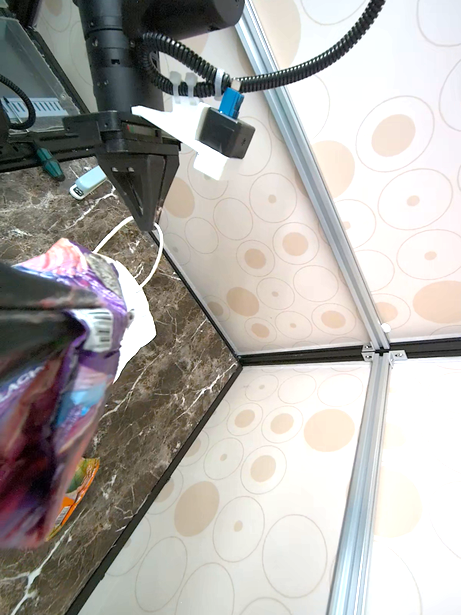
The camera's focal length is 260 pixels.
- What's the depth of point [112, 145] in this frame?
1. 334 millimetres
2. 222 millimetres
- 2. 222 millimetres
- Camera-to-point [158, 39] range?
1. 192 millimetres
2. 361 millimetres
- 1. 192 millimetres
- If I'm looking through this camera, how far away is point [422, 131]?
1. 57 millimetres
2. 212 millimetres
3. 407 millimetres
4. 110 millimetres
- 3. 407 millimetres
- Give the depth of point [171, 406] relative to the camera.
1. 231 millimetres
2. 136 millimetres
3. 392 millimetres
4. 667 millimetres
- 4. 667 millimetres
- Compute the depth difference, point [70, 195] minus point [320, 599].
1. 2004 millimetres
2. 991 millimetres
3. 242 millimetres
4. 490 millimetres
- 3. 242 millimetres
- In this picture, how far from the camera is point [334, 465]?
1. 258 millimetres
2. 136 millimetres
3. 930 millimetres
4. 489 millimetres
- 4. 489 millimetres
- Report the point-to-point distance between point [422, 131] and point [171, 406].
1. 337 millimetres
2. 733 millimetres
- 2. 733 millimetres
